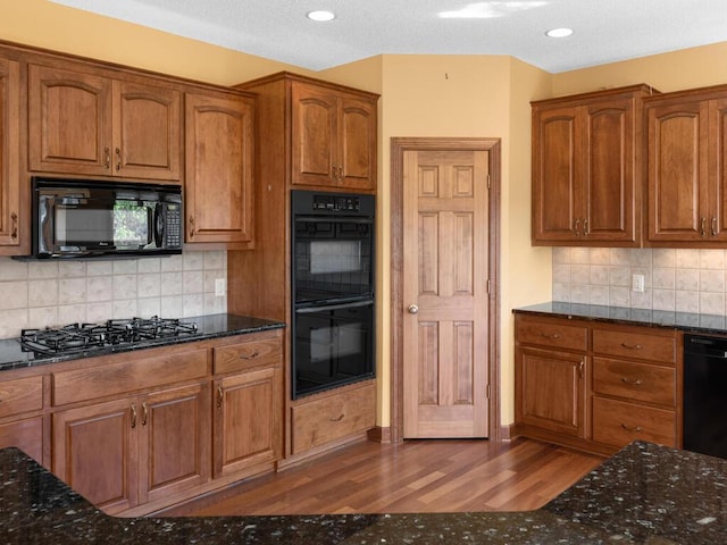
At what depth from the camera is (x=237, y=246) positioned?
148 inches

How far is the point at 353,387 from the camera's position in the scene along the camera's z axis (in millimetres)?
4098

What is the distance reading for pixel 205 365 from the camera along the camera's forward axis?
10.6 ft

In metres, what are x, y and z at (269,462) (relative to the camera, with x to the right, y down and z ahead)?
(-0.56, 1.14, 3.63)

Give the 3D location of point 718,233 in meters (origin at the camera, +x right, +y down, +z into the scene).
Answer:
(2.15, -0.24, 3.66)

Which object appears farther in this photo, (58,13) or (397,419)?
(397,419)

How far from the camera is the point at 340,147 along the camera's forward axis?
13.0ft

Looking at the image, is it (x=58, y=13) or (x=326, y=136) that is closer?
(x=58, y=13)

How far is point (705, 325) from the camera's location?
3.56 meters

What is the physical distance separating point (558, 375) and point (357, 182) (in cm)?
189

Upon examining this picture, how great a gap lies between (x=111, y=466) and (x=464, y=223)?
264 centimetres

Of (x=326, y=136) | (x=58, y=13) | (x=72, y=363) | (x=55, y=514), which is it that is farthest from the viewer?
(x=326, y=136)

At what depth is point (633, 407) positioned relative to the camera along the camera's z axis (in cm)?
378

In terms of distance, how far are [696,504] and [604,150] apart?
132 inches

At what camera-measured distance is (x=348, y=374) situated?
405 cm

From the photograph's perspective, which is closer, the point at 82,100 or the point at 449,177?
the point at 82,100

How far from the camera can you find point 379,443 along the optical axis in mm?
4203

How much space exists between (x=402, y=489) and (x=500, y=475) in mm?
645

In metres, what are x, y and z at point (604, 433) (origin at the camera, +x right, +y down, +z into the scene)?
(1.56, 1.04, 3.90)

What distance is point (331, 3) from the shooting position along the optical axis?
3.40 metres

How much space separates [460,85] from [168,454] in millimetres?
2994

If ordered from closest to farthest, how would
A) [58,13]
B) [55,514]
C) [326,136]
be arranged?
[55,514]
[58,13]
[326,136]

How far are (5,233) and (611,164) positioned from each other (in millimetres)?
3569
